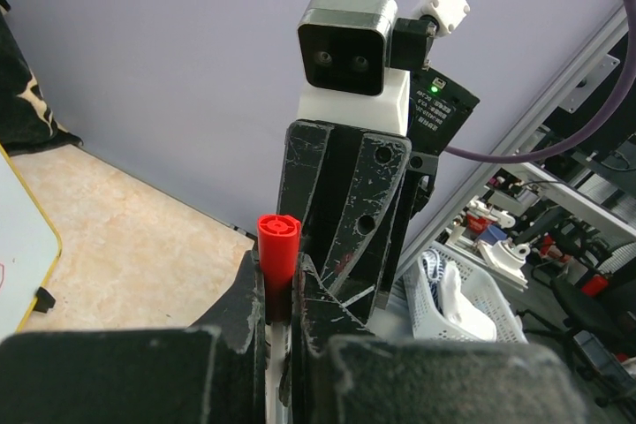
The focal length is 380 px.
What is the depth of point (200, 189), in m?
0.877
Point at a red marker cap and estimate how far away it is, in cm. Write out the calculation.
Pixel: (278, 227)
Edges: (261, 268), (295, 268)
Span in pixels = 295 − 261 = 34 px
Real span ≈ 1.1 cm
Depth = focal length × real span / span in pixels = 380 × 1.1 / 34 = 12.3 cm
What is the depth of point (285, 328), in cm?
12.7
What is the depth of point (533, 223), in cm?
132.6
